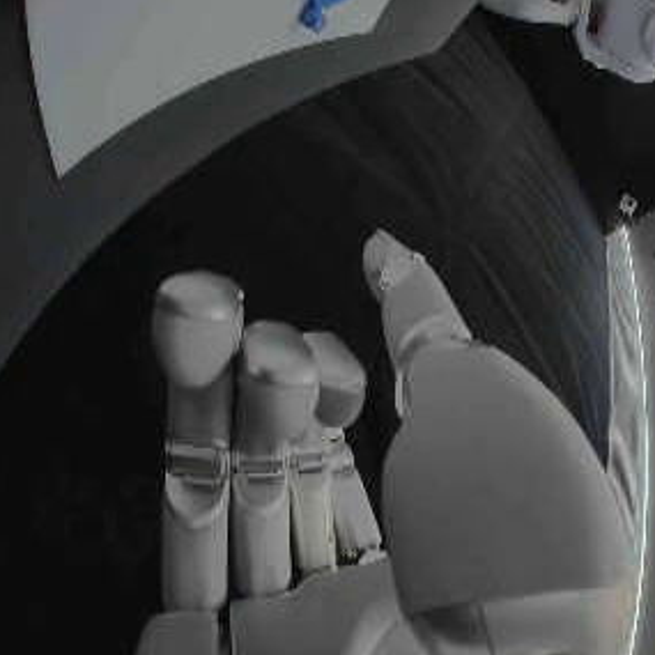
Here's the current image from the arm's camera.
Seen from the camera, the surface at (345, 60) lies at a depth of 39 cm.
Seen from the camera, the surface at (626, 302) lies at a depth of 156 cm.
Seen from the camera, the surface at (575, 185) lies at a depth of 195 cm.
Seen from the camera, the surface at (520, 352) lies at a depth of 97 cm.
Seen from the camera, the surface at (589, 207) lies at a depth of 203 cm.
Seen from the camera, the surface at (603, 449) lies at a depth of 111 cm.
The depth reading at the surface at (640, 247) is 169 cm.
